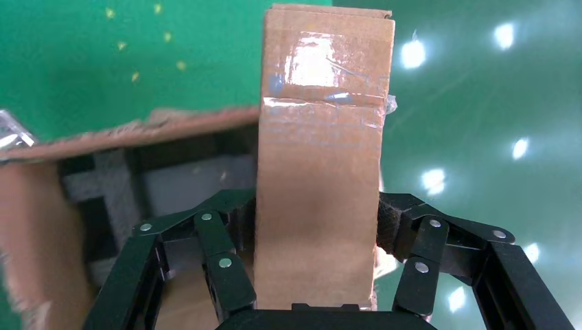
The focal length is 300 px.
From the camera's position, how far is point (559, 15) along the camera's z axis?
67.9 centimetres

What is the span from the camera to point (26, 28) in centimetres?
42.3

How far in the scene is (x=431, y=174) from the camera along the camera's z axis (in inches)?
24.52

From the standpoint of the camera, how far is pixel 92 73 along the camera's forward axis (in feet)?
1.471

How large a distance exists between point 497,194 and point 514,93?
0.231 metres

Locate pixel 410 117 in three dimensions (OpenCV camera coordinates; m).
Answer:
(0.237, -0.103, 0.603)

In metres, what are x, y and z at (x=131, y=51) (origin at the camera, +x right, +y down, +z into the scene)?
(-0.251, -0.182, 0.461)

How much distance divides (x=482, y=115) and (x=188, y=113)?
1.994 feet

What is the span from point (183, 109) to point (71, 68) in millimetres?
167

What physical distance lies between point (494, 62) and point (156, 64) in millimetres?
685

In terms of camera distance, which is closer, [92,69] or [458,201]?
[92,69]

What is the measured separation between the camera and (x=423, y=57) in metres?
0.601

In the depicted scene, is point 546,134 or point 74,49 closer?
point 74,49

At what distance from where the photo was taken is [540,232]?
2.346 feet

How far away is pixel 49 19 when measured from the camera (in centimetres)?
43.1

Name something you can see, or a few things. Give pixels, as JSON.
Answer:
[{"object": "box", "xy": [322, 179]}, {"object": "black foam inserts", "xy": [112, 185]}]

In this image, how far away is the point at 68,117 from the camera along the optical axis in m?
0.443

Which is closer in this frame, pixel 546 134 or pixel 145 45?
pixel 145 45
